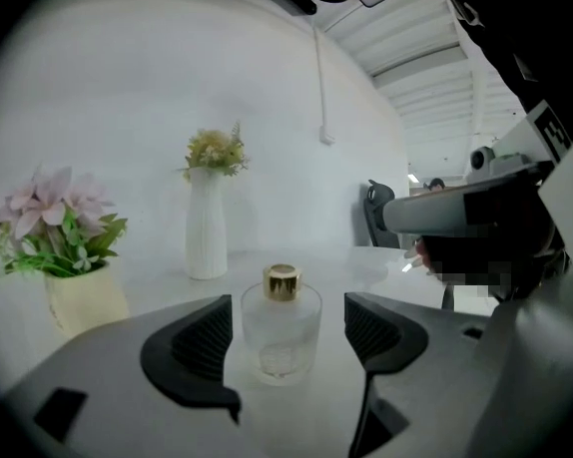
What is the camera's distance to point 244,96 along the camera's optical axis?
0.447 metres

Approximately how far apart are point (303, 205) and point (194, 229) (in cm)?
46.8

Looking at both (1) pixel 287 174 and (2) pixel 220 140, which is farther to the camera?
(1) pixel 287 174

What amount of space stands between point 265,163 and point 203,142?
0.926 feet

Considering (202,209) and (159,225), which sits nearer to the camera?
(202,209)

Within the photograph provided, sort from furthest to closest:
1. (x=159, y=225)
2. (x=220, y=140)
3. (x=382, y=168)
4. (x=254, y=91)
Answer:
(x=382, y=168) → (x=254, y=91) → (x=159, y=225) → (x=220, y=140)

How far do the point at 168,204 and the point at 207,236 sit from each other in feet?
0.720

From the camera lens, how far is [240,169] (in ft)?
1.615

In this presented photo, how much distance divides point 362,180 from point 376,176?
22.9 cm

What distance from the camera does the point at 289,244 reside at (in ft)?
2.108

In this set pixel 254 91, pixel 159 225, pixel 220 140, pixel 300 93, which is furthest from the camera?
pixel 300 93

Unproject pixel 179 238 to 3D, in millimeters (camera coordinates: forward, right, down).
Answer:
(415, -334, 32)

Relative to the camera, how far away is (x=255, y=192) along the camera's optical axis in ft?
1.748

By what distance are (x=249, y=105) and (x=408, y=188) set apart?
1990 mm

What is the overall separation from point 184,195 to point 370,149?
1.182 meters

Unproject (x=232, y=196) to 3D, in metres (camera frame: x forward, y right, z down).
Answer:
(0.491, -0.186, -0.112)

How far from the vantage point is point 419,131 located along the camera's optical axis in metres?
1.736

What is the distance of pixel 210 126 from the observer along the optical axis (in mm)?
412

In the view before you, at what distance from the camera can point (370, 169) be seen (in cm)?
95.2

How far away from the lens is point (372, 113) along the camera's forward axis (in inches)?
37.03

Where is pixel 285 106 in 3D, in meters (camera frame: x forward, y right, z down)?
(0.541, -0.010, -0.532)

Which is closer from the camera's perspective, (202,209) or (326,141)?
(202,209)

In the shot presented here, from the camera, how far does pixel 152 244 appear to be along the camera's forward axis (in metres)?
0.371
